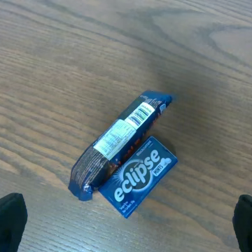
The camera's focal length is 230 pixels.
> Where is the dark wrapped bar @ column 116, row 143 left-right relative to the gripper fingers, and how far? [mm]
Left 11 mm.
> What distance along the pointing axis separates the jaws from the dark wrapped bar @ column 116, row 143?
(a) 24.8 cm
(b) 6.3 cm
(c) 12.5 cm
c
